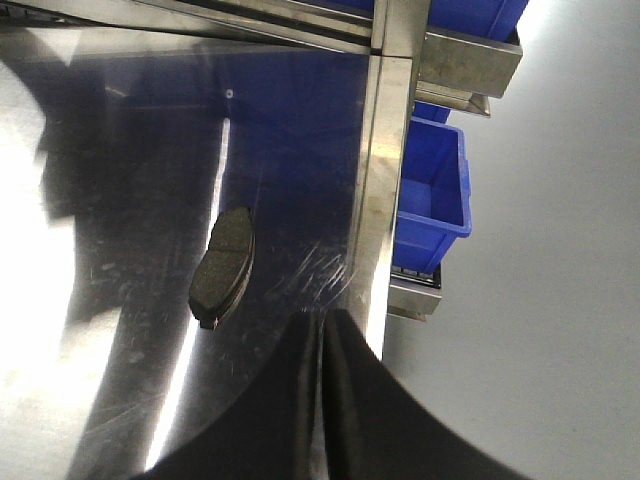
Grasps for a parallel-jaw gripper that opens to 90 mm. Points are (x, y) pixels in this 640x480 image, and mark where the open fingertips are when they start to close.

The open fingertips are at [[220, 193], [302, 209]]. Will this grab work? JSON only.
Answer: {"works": false, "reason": "misses"}

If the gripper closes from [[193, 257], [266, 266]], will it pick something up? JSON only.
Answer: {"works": true}

